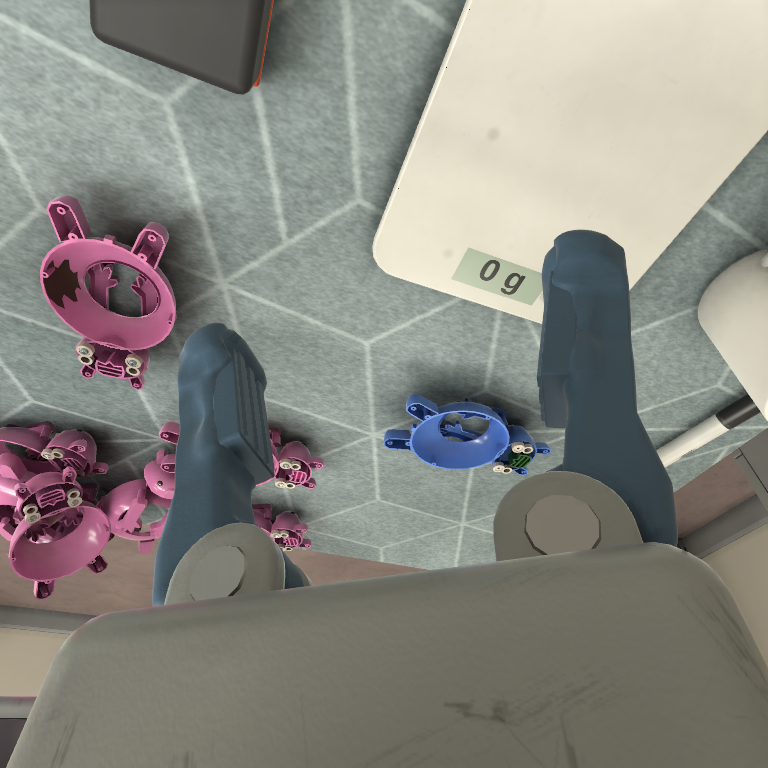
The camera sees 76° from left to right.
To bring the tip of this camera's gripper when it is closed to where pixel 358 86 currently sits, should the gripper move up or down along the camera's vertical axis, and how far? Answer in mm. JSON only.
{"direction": "up", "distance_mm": 136}

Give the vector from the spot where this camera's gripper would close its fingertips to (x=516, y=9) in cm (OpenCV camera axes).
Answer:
(5.7, -14.7, 9.2)

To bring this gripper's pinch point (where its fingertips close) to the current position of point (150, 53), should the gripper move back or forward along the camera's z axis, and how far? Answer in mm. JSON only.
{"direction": "forward", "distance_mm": 88}

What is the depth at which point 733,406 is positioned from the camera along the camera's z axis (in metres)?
0.415

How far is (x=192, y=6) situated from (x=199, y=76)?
25 mm

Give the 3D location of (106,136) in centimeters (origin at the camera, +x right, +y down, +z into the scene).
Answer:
(-15.2, -13.6, 26.7)

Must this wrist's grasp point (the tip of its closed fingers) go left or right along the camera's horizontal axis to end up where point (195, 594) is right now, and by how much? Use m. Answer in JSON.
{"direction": "left", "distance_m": 0.029}

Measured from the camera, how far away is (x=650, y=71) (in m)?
0.231

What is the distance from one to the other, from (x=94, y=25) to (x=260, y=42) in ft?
0.221

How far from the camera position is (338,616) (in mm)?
48

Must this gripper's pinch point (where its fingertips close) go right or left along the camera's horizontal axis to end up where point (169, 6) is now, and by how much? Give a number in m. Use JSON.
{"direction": "left", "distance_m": 0.089}

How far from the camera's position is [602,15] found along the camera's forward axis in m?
0.216

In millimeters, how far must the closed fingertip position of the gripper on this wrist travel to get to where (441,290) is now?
204

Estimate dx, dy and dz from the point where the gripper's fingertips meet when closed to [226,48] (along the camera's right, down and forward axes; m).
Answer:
(-0.069, -0.127, 0.087)

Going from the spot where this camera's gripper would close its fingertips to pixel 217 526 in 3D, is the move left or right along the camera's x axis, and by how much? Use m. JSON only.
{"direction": "left", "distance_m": 0.030}

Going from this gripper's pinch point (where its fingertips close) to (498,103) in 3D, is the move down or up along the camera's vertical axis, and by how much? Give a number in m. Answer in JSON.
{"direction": "up", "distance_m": 0.121}

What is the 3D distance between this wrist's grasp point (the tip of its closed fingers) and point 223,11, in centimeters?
17.0

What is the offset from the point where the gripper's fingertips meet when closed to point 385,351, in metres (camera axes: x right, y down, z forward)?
(0.000, -0.008, 0.257)

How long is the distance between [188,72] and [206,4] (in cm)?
2.8

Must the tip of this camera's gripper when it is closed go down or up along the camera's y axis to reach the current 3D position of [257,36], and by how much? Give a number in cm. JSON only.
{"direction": "up", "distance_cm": 13.2}
